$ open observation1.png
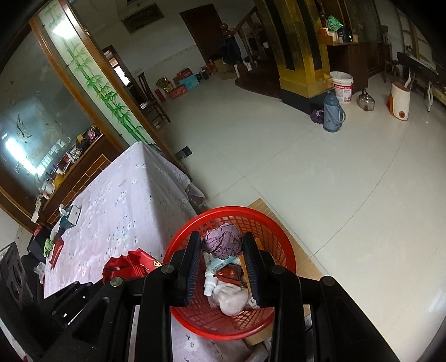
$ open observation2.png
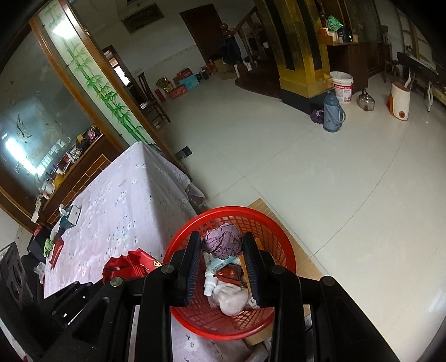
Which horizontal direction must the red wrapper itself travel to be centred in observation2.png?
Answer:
Right
